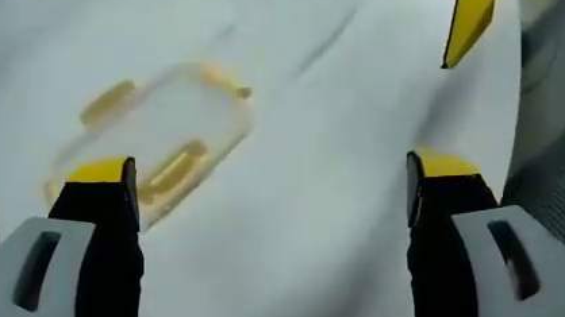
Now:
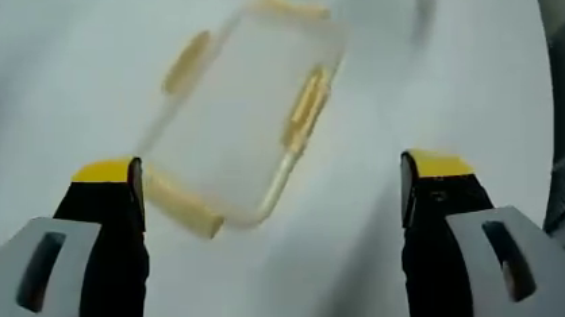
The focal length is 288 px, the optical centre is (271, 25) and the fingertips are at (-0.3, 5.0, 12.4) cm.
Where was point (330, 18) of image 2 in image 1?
[250, 96]
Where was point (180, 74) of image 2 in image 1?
[99, 111]
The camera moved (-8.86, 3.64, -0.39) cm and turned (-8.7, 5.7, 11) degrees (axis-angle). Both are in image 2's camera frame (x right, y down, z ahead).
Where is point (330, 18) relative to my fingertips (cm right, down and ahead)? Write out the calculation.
In image 1: (250, 96)
Lens distortion: small
Corrected for the turn = (250, 96) rotated by (8.7, -5.7, -11) degrees = (232, 57)
Disparity in x = 232 − 330 = -98 px
Pixels from centre = 232 − 271 = -39 px
Depth = (focal length × move right − pixels from centre × move ahead) / disparity = (288 × (-8.86) − (-39) × (-0.39)) / (-98) = (-2551.68 − 15.21) / (-98) = -2566.89 / (-98) = 26.2 cm
Right of the camera = (x − centre x) × depth / focal length = (330 − 271) × 26.2 / 288 = 5.4 cm
Down from the camera = (y − centre y) × depth / focal length = (18 − 25) × 26.2 / 288 = -0.6 cm
From the fingertips = (right, down, depth) − fingertips = (5.4, -0.6, 26.2) − (-0.3, 5.0, 12.4) = (5.7, -5.6, 13.8) cm
Between the fingers? no
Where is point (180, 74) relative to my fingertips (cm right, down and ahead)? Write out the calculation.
In image 1: (99, 111)
Lens distortion: too large to triangulate
Depth by eye ≈ 20.8 cm
Right of the camera ≈ -6.9 cm
Down from the camera ≈ 3.7 cm
From the fingertips = (right, down, depth) − fingertips = (-6.9, 3.7, 20.8) − (-0.3, 5.0, 12.4) = (-6.6, -1.3, 8.4) cm
Between the fingers? no
